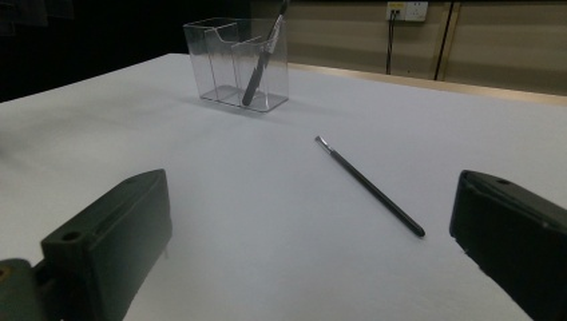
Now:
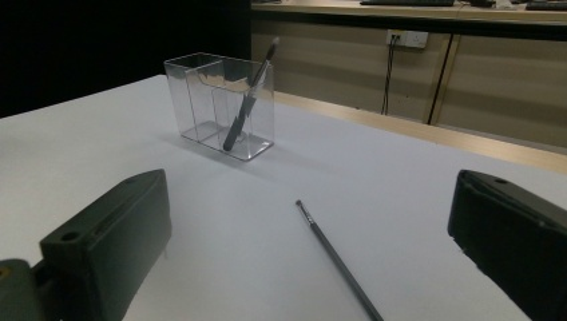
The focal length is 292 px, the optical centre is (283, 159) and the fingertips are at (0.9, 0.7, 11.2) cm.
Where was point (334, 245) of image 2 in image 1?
[354, 166]
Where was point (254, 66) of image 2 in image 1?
[267, 24]
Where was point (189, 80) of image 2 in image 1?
[208, 41]
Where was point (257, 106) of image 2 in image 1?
[271, 67]
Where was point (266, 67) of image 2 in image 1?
[280, 22]
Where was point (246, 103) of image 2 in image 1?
[263, 56]
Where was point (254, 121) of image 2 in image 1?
[270, 81]
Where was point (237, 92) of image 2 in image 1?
[254, 48]
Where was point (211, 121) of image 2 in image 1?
[229, 84]
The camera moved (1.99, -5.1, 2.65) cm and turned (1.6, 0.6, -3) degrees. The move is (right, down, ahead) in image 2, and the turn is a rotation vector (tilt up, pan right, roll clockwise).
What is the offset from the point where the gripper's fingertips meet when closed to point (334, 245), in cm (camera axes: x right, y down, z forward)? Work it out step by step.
Match in image 1: (354, 166)
Lens distortion: small
Without the rotation = (354, 166) rotated by (-1.6, -0.6, 3) degrees = (350, 178)
Parallax in y = 178 - 245 = -67 px
Pixels from centre = 178 - 159 = 19 px
Depth = (focal length * move down - pixels from centre * move ahead) / parallax = (292 * (-5.1) - 19 * 2.65) / (-67) = (-1489.2 - 50.35) / (-67) = -1539.55 / (-67) = 23.0 cm
Right of the camera = (x - centre x) * depth / focal length = (334 - 283) * 23.0 / 292 = 4.0 cm
Down from the camera = (y - centre y) * depth / focal length = (245 - 159) * 23.0 / 292 = 6.8 cm
From the fingertips = (right, down, depth) - fingertips = (4.0, 6.8, 23.0) - (0.9, 0.7, 11.2) = (3.1, 6.1, 11.8) cm
Between the fingers? no
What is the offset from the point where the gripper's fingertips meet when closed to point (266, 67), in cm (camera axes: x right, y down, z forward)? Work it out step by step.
Match in image 1: (280, 22)
Lens distortion: small
Without the rotation = (280, 22) rotated by (-1.6, -0.6, 3) degrees = (284, 32)
Parallax in y = 32 - 67 = -35 px
Pixels from centre = 32 - 159 = -127 px
Depth = (focal length * move down - pixels from centre * move ahead) / parallax = (292 * (-5.1) - (-127) * 2.65) / (-35) = (-1489.2 - (-336.55)) / (-35) = -1152.65 / (-35) = 32.9 cm
Right of the camera = (x - centre x) * depth / focal length = (266 - 283) * 32.9 / 292 = -1.9 cm
Down from the camera = (y - centre y) * depth / focal length = (67 - 159) * 32.9 / 292 = -10.4 cm
From the fingertips = (right, down, depth) - fingertips = (-1.9, -10.4, 32.9) - (0.9, 0.7, 11.2) = (-2.8, -11.1, 21.7) cm
Between the fingers? no
